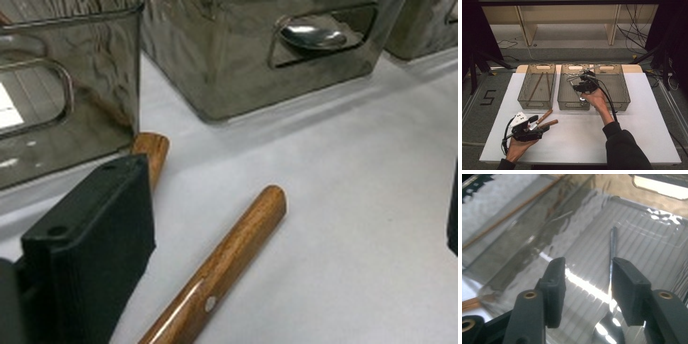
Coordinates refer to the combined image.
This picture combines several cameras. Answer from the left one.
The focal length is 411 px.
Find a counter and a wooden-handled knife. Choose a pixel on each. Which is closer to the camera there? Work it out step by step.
Counter: pixel (379, 204), depth ≈ 21.7 cm
Wooden-handled knife: pixel (210, 284), depth ≈ 15.1 cm
Comparison: 15.1 < 21.7
Answer: wooden-handled knife
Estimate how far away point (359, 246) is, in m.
0.19
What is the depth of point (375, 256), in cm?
19.2
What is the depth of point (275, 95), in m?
0.25
